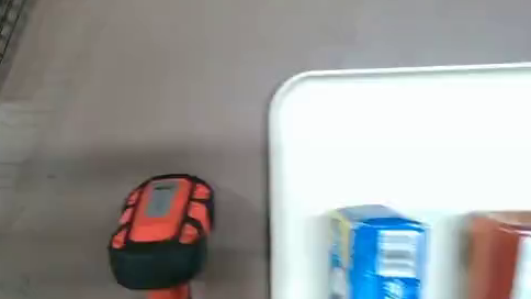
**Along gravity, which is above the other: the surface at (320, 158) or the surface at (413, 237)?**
the surface at (413, 237)

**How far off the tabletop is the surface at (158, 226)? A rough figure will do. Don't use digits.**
seventy millimetres

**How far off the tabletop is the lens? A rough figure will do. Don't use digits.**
three hundred fifty-six millimetres

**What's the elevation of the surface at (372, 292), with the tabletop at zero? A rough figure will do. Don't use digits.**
fifty-seven millimetres

